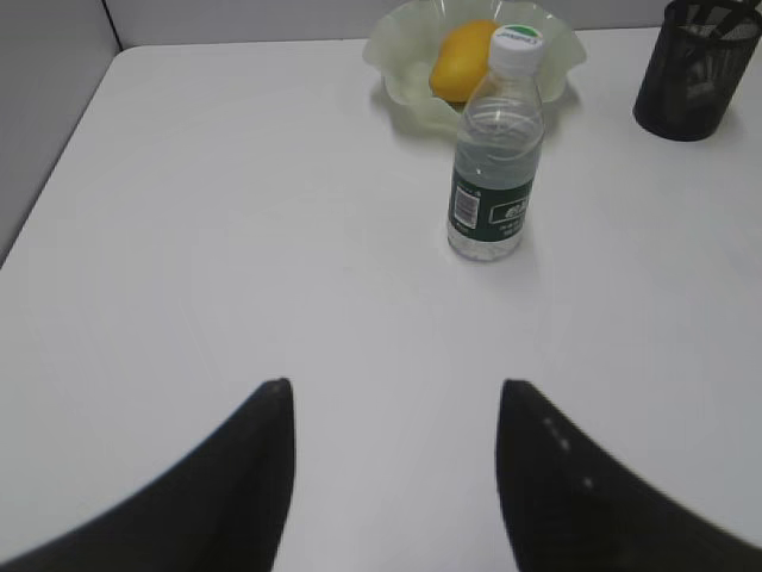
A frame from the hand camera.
Check: the bottle lies to the left of the end effector? Answer: no
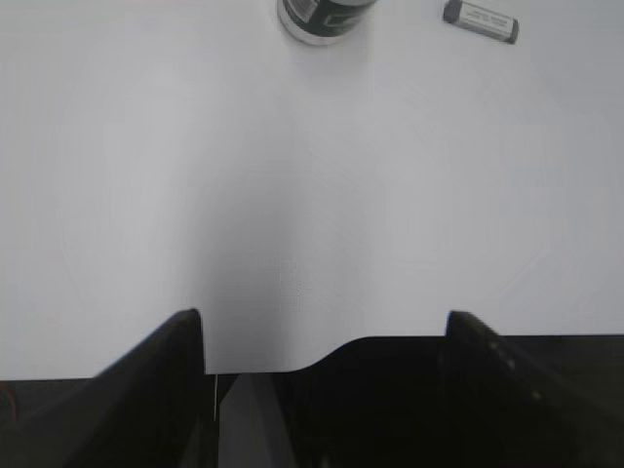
Check: the eraser lies to the left of the end effector? Answer: no
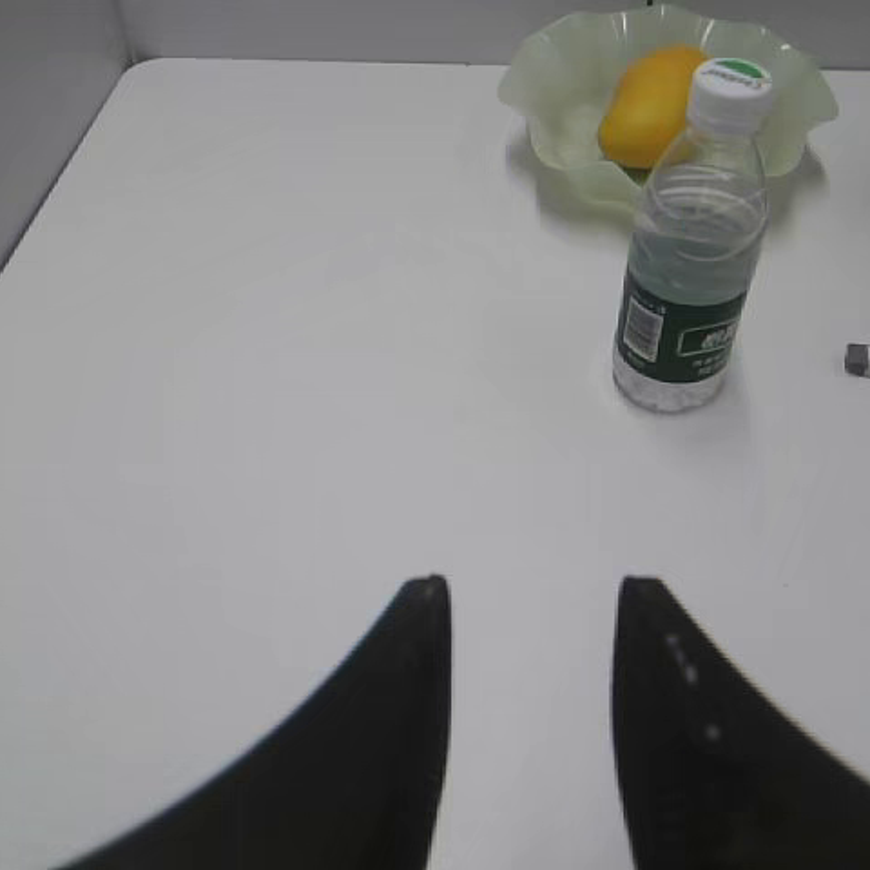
Check: the bottle lies to the left of the end effector? Answer: no
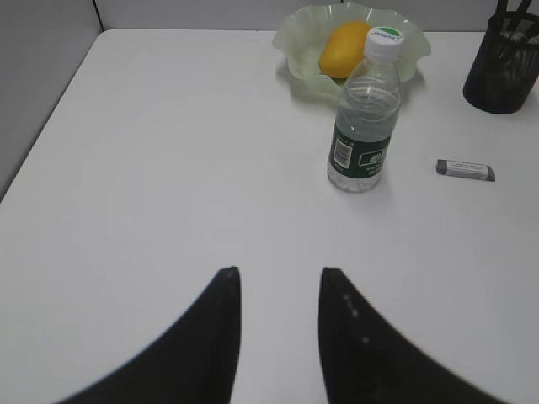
Check: the bottle lies to the left of the end effector? Answer: no
